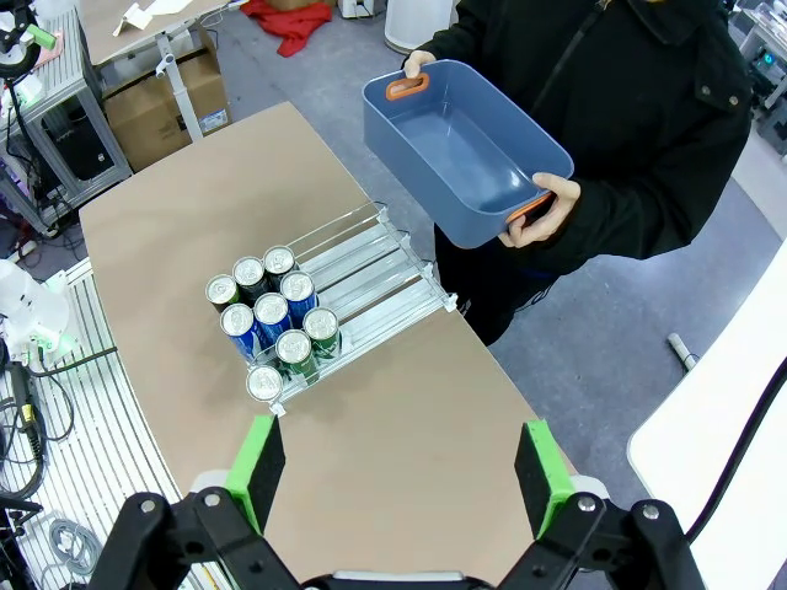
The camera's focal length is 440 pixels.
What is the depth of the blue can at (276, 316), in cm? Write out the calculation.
Actual size ≈ 4.8 cm
Edges: (258, 323), (288, 312)
Apparent size = √((288 − 258)² + (323 − 312)²) = 32 px
Depth = focal length × actual size / apparent size = 440 × 4.8 / 32 = 66.0 cm
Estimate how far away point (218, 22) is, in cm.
250.0
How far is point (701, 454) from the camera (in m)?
0.726
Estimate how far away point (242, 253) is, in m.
0.834
